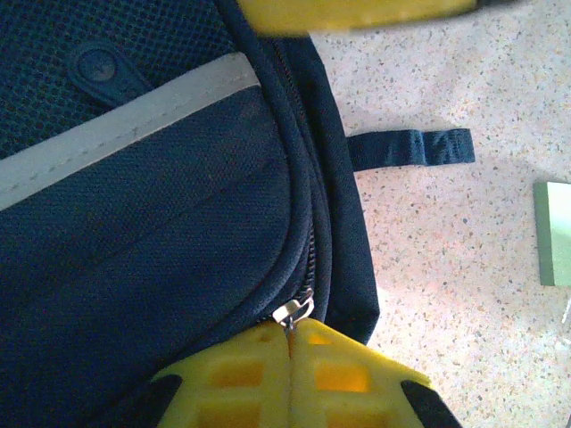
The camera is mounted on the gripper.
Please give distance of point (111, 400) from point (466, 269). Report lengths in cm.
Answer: 22.9 centimetres
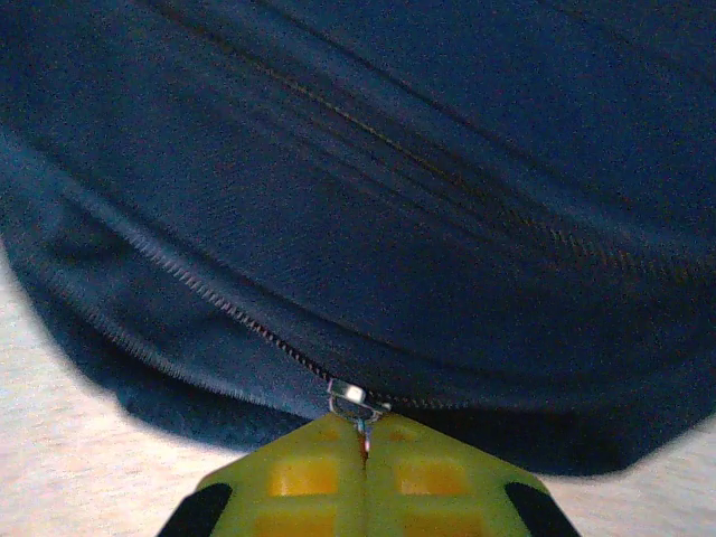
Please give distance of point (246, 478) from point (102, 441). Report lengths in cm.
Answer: 22.9 centimetres
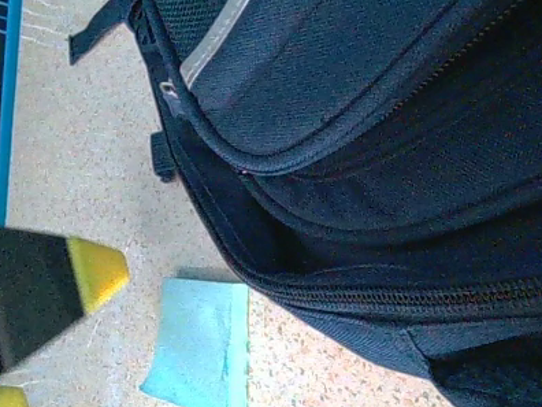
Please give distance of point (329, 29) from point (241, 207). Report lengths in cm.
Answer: 8.1 centimetres
